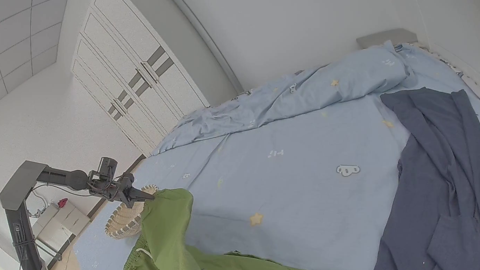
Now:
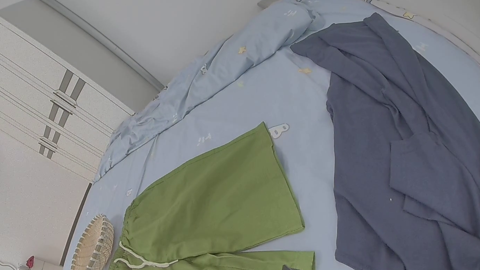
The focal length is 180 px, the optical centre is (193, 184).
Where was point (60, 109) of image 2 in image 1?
[142, 79]
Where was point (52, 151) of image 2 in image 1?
[120, 114]
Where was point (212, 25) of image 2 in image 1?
[307, 47]
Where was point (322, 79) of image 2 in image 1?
[401, 136]
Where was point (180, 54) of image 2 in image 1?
[269, 65]
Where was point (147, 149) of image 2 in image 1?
[215, 143]
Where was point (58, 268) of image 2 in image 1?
[85, 217]
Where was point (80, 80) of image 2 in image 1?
[169, 59]
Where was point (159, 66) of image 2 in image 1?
[245, 70]
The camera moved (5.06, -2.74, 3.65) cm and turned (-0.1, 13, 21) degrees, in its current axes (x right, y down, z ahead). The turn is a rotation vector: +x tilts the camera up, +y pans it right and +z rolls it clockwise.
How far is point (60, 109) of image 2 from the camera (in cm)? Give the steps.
In image 1: (142, 79)
Lens distortion: too large to triangulate
Depth by eye ≈ 134.5 cm
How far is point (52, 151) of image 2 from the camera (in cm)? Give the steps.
In image 1: (120, 114)
Lens distortion: too large to triangulate
Depth by eye ≈ 185.9 cm
